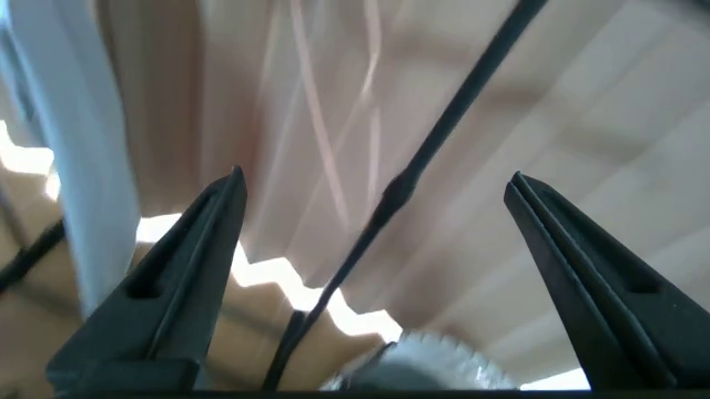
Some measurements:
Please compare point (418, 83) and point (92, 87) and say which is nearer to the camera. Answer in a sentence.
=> Point (92, 87) is closer.
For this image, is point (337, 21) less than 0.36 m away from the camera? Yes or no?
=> No
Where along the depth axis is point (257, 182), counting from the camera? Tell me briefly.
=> Somewhere near 0.87 m.
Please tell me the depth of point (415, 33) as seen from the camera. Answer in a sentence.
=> The camera is 0.53 m from point (415, 33).
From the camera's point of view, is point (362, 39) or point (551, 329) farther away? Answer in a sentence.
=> I think point (551, 329).
